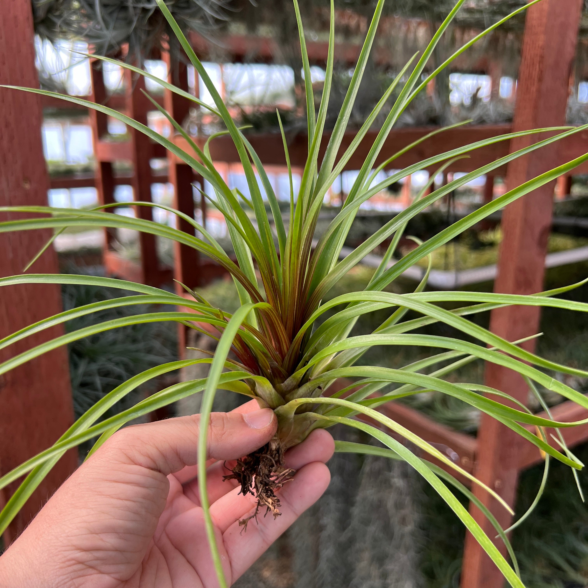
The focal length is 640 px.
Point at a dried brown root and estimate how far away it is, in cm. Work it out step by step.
Pixel: (263, 478)
Edges: (245, 530), (274, 437)
Apparent span = √((274 - 245)² + (530 - 437)²) = 97 px
True span ≈ 4.0 cm
Depth = focal length · true span / apparent span = 640 · 4.0 / 97 = 26.4 cm
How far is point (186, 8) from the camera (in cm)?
38.8
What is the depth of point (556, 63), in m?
0.35
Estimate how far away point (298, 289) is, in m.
0.26
